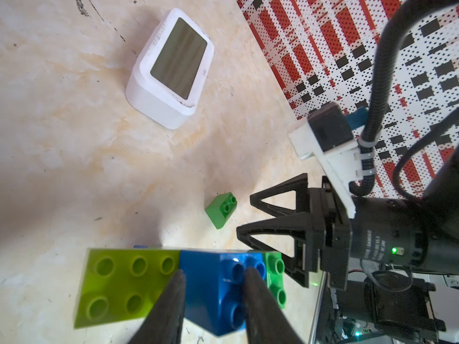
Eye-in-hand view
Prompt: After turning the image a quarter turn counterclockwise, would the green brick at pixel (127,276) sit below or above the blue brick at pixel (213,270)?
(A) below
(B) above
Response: (A) below

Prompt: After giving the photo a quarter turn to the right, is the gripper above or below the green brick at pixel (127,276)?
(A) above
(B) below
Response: (B) below

